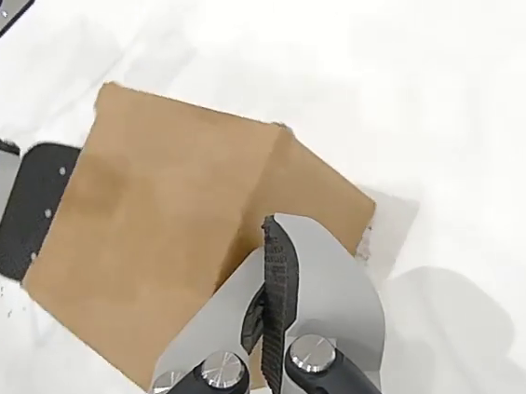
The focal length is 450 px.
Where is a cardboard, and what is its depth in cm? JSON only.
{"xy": [172, 191], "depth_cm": 13.4}
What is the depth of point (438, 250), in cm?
16.4
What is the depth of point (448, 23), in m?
0.18
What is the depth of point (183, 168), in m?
0.14
